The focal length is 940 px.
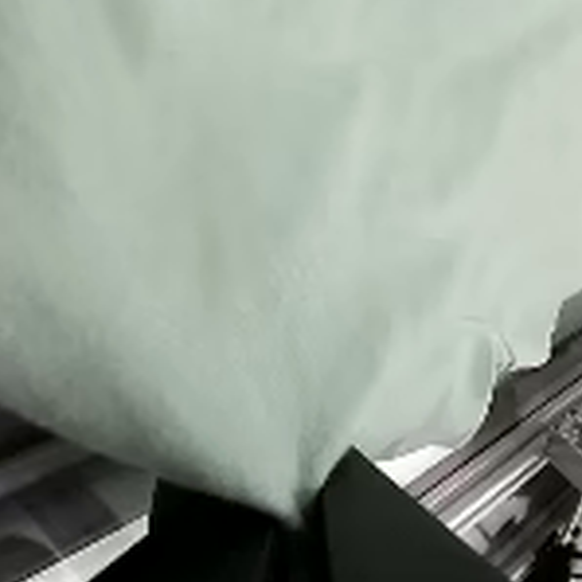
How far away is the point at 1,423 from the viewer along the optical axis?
0.218 metres

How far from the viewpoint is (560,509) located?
2.058ft

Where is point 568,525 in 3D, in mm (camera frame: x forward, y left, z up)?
(633, -189, -160)

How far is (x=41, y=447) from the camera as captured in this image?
231 mm

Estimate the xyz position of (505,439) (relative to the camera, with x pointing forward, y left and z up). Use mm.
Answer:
(488, -112, -78)

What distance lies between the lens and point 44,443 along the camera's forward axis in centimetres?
23.2

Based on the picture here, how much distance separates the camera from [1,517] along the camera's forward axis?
0.230 meters

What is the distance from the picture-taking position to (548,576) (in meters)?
0.627

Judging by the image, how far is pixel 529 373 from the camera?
509 millimetres

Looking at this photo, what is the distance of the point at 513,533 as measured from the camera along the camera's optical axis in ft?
1.943

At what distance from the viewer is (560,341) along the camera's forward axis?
0.515m

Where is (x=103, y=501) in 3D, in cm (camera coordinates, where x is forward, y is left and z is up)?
(25.6, 5.1, -5.8)
